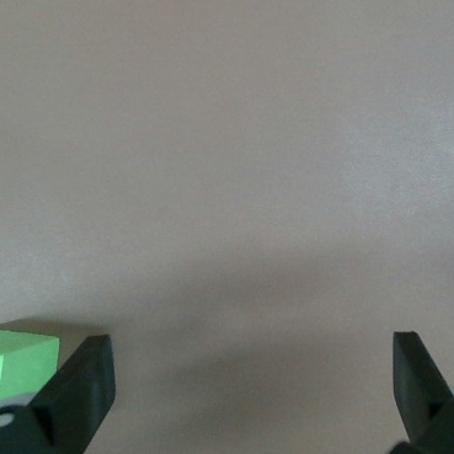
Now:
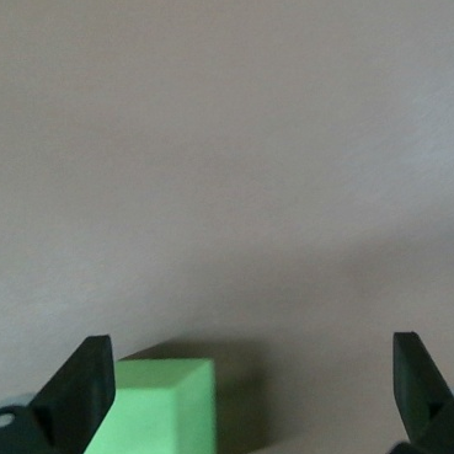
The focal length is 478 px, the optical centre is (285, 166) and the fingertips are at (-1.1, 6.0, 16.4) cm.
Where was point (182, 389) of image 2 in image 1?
[14, 357]
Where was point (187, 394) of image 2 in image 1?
[20, 363]
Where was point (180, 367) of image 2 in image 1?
[28, 340]
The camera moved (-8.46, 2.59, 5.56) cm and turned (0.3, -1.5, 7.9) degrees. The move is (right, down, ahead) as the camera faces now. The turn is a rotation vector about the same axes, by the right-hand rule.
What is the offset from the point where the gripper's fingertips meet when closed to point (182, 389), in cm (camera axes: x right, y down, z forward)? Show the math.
Match in image 1: (14, 357)
Lens distortion: small
Without the rotation = (14, 357) rotated by (-0.3, 1.5, -7.9) degrees = (58, 392)
Shift in x = 58 − 182 = -124 px
Pixels from centre = 58 − 285 = -227 px
Depth = (focal length × move right − pixels from centre × move ahead) ÷ shift = (478 × (-8.46) − (-227) × 5.56) ÷ (-124) = (-4043.88 − (-1262.12)) ÷ (-124) = -2781.76 ÷ (-124) = 22.4 cm
Right of the camera = (x − centre x) × depth ÷ focal length = (182 − 285) × 22.4 ÷ 478 = -4.8 cm
Down from the camera = (y − centre y) × depth ÷ focal length = (389 − 166) × 22.4 ÷ 478 = 10.5 cm
Offset = (right, down, depth) − fingertips = (-4.8, 10.5, 22.4) − (-1.1, 6.0, 16.4) = (-3.7, 4.5, 6.0) cm
Between the fingers? no
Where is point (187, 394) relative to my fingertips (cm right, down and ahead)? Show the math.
Match in image 1: (20, 363)
Lens distortion: small
Without the rotation = (20, 363) rotated by (-0.3, 1.5, -7.9) degrees = (65, 397)
Shift in x = 65 − 187 = -122 px
Pixels from centre = 65 − 285 = -220 px
Depth = (focal length × move right − pixels from centre × move ahead) ÷ shift = (478 × (-8.46) − (-220) × 5.56) ÷ (-122) = (-4043.88 − (-1223.2)) ÷ (-122) = -2820.68 ÷ (-122) = 23.1 cm
Right of the camera = (x − centre x) × depth ÷ focal length = (187 − 285) × 23.1 ÷ 478 = -4.7 cm
Down from the camera = (y − centre y) × depth ÷ focal length = (394 − 166) × 23.1 ÷ 478 = 11.0 cm
Offset = (right, down, depth) − fingertips = (-4.7, 11.0, 23.1) − (-1.1, 6.0, 16.4) = (-3.6, 5.0, 6.7) cm
Between the fingers? no
